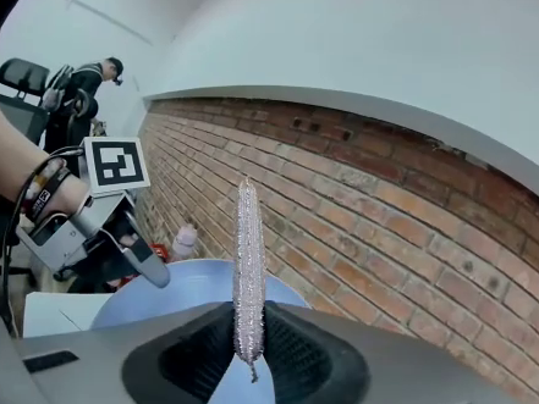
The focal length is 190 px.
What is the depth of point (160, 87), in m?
1.446
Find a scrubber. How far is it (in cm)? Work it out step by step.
Pixel: (247, 258)
Endpoints: (234, 279), (265, 280)
Size in pixels = sqrt((265 - 234)^2 + (280 - 279)^2) = 31 px
Real size ≈ 1.9 cm
Distance = focal length * real size / size in pixels = 190 * 1.9 / 31 = 11.6 cm
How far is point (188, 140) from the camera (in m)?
1.119
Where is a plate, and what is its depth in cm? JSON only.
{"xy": [186, 293], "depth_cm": 23.4}
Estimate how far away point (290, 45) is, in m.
0.528
